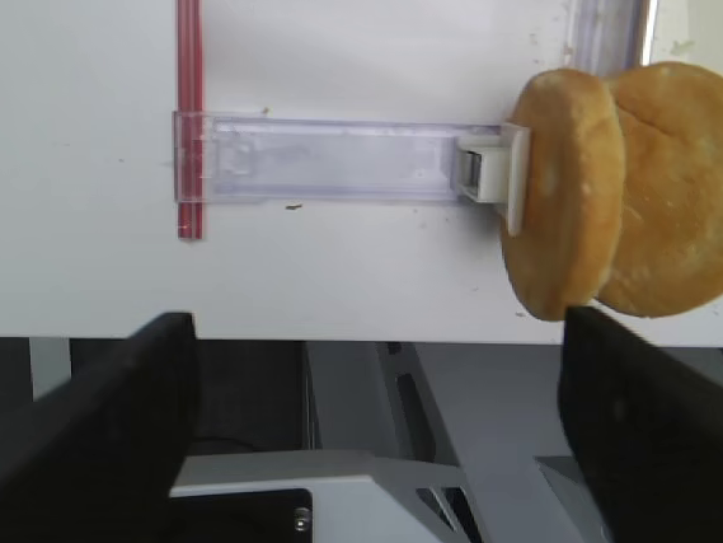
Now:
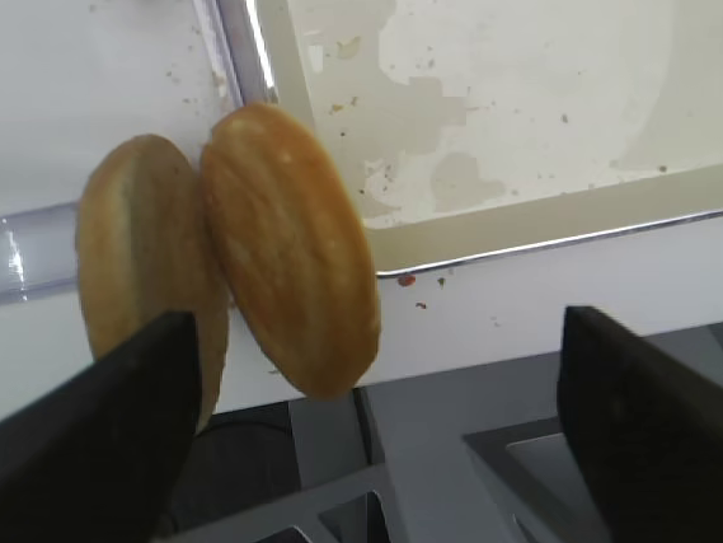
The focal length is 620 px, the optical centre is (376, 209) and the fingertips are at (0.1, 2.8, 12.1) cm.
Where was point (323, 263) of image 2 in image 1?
out of view
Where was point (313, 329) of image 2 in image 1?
[705, 241]
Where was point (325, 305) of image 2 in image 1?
out of view
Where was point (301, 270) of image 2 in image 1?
[718, 189]
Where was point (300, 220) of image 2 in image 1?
out of view
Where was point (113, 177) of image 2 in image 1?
[600, 90]
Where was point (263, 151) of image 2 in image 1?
[701, 93]
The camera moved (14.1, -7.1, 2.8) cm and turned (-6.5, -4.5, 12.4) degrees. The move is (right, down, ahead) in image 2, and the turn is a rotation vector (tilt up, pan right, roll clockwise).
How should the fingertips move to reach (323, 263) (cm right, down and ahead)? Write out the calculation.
In image 1: out of view, so can't triangulate
Estimated depth ≈ 15.6 cm
Right of the camera = (x - centre x) · depth / focal length = (323 - 376) · 15.6 / 620 = -1.3 cm
Down from the camera = (y - centre y) · depth / focal length = (263 - 209) · 15.6 / 620 = 1.4 cm
Offset = (right, down, depth) - fingertips = (-1.3, 1.4, 15.6) - (0.1, 2.8, 12.1) = (-1.4, -1.4, 3.5) cm
Between the fingers? no
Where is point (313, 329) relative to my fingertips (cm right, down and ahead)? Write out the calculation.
In image 1: (705, 241)
Lens distortion: small
Without the rotation = (705, 241) rotated by (6.5, 4.5, -12.4) degrees = (764, 90)
Disparity in x = 764 - 313 = 451 px
Pixels from centre = 764 - 376 = 388 px
Depth = (focal length · move right - pixels from centre · move ahead) / disparity = (620 · 14.1 - 388 · 2.8) / 451 = (8742 - 1086.4) / 451 = 7655.6 / 451 = 17.0 cm
Right of the camera = (x - centre x) · depth / focal length = (313 - 376) · 17.0 / 620 = -1.7 cm
Down from the camera = (y - centre y) · depth / focal length = (329 - 209) · 17.0 / 620 = 3.3 cm
Offset = (right, down, depth) - fingertips = (-1.7, 3.3, 17.0) - (0.1, 2.8, 12.1) = (-1.8, 0.5, 4.9) cm
Between the fingers? no
